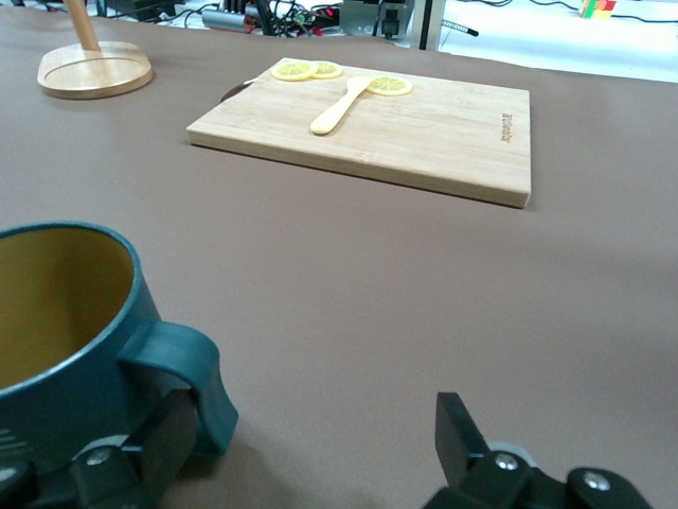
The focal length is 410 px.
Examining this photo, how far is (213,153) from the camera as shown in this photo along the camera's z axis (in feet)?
1.333

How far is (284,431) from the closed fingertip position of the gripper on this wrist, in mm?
48

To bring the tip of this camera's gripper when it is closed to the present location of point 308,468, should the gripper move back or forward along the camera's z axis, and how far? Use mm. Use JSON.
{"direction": "forward", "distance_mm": 25}

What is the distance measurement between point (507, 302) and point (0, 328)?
0.272 m

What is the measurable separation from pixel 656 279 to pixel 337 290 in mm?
225

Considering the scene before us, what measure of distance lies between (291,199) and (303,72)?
0.250 metres

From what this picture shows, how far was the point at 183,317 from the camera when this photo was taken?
25.3cm

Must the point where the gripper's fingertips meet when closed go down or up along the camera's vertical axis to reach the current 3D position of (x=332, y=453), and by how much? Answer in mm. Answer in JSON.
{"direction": "down", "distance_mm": 30}

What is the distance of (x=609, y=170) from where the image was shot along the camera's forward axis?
15.60 inches

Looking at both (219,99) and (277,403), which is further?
(219,99)

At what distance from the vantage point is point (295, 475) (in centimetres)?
18.7

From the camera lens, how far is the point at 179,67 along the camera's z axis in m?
0.589

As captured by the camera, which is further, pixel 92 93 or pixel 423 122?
pixel 92 93

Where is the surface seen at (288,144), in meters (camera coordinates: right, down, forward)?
(-0.050, -0.107, 0.385)

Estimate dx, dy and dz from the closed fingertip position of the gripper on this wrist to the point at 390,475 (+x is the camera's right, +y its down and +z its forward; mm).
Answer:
(32, 37, 24)

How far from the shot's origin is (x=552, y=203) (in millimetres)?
353

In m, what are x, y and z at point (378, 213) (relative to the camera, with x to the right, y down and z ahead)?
(0.030, -0.037, 0.336)

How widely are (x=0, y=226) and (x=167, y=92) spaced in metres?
0.278

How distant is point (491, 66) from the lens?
1.928ft

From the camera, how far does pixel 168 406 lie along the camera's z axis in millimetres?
133

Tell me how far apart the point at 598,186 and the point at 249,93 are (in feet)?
1.242

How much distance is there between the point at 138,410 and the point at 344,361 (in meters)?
0.112

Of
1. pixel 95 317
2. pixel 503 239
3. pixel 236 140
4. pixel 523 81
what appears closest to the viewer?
pixel 95 317

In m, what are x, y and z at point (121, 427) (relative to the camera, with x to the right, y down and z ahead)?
(-0.081, 0.061, 0.148)

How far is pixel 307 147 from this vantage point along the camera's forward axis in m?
0.382

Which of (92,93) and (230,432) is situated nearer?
(230,432)

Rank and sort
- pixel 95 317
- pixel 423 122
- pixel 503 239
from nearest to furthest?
pixel 95 317
pixel 503 239
pixel 423 122
